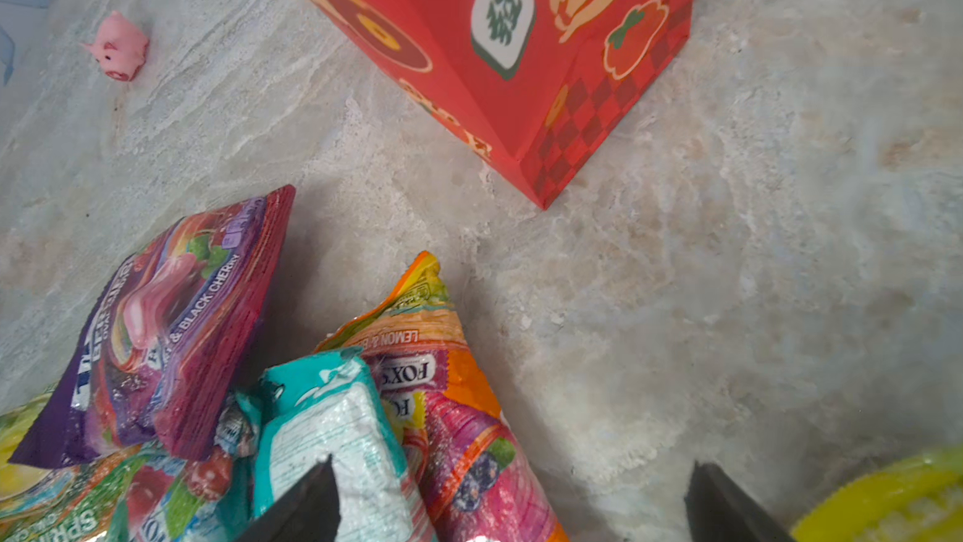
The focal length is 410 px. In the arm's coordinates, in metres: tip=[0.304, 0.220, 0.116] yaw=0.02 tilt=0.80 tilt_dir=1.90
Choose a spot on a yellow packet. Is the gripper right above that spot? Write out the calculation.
Yellow packet: at (944, 539)
Spot straight below the gripper: (578, 432)
Offset right in the image ≈ 0.117 m
Offset up in the image ≈ -0.022 m
Image right, in the arm's axes = (cos(yaw), sin(yaw)) = (cos(0.02), sin(0.02)) = (1.000, 0.020)
Image up, in the arm's axes = (-sin(yaw), cos(yaw)) = (-0.020, 1.000)
Move = offset right × image right + offset up × image up = 0.117 × (1.000, 0.020) + (-0.022) × (-0.020, 1.000) = (0.117, -0.020) m
Target = tip + move = (0.304, 0.220) + (0.117, -0.020) = (0.421, 0.200) m
Length of the move = √(0.117² + (-0.020)²) = 0.119 m
Lined up (within 0.02 m)? 0.119 ≥ 0.02, so no
